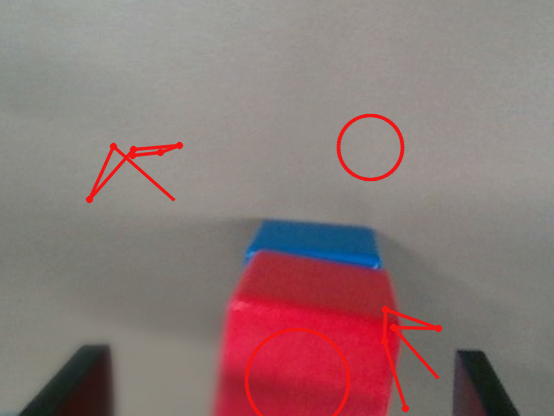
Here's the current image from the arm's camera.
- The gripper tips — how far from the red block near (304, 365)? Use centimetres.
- 0.5 cm.
